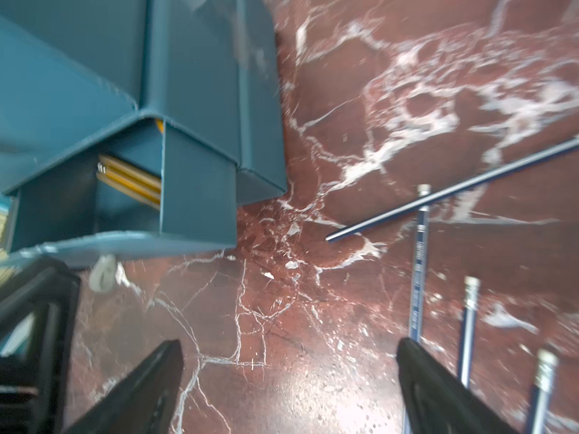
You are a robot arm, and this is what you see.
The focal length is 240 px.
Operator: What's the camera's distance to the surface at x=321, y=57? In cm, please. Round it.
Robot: about 26 centimetres
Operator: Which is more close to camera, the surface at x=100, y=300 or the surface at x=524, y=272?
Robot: the surface at x=524, y=272
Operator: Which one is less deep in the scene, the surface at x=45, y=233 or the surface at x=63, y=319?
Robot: the surface at x=63, y=319
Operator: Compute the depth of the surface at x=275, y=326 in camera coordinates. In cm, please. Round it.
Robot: about 23 centimetres
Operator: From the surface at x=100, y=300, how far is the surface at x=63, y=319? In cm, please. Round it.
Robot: about 29 centimetres
